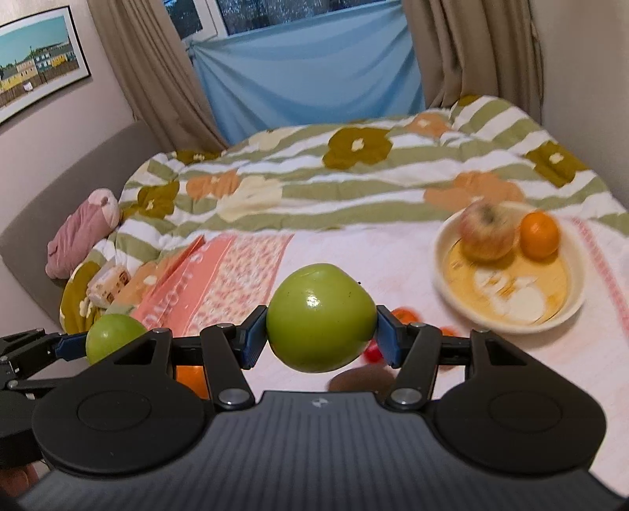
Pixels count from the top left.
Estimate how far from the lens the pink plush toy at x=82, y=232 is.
82.0 centimetres
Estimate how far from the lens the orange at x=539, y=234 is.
27.0 centimetres
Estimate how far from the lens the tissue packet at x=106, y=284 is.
70.3 centimetres
